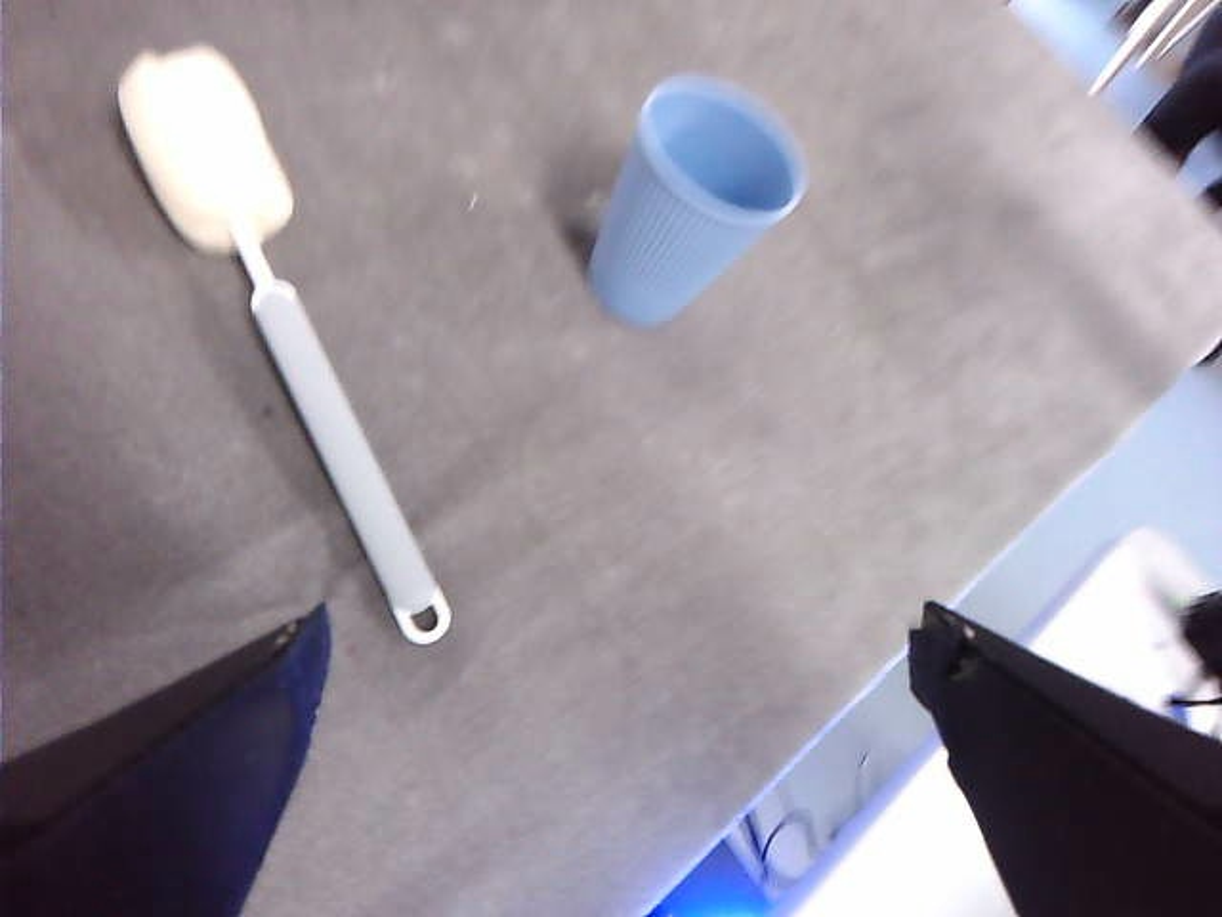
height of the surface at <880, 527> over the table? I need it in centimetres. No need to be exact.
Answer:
0 cm.
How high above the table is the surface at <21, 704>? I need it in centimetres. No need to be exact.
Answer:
0 cm.
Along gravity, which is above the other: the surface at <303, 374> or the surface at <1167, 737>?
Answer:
The surface at <1167, 737>.
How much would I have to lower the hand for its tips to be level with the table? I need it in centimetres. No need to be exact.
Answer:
23 cm.
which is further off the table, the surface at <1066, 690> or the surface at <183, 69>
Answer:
The surface at <1066, 690>.
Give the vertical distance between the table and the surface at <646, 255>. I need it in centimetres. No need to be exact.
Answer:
6 cm.
